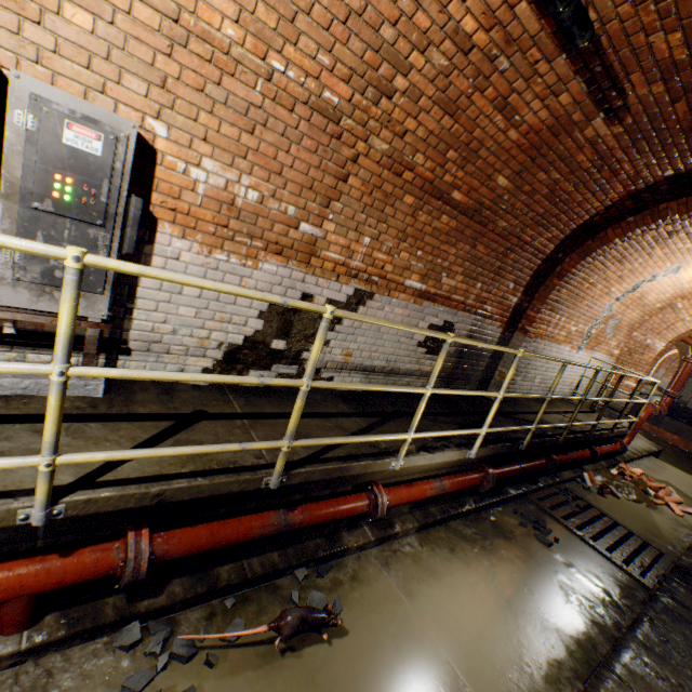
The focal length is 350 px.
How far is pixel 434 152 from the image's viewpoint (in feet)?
11.2

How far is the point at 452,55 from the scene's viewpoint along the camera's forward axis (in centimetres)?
270

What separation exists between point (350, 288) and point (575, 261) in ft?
13.3

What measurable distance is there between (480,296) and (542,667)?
4151 mm

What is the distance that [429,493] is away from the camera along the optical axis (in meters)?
3.81

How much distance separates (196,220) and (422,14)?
221 cm

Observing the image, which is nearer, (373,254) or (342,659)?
(342,659)

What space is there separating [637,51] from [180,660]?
535 cm

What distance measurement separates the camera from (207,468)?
2268 millimetres

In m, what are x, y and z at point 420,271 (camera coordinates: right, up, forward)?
(0.93, 0.93, 4.34)

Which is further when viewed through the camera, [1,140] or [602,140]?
[602,140]

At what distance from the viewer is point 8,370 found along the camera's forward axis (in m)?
1.39

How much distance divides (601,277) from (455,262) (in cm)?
395

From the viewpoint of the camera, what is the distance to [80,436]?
218 centimetres

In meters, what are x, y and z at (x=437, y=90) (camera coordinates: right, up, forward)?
(0.77, 2.16, 2.92)

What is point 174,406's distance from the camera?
9.32ft

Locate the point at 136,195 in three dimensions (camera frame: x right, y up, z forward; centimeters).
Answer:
(-152, 110, 252)

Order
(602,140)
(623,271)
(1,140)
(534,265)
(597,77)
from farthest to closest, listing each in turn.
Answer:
(623,271)
(534,265)
(602,140)
(597,77)
(1,140)

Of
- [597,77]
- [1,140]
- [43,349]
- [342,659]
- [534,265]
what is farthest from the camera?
[534,265]

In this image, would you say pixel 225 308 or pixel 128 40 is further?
pixel 225 308

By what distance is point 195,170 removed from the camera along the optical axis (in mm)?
2639

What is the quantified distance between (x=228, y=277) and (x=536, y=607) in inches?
170

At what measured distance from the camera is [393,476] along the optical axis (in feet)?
11.8
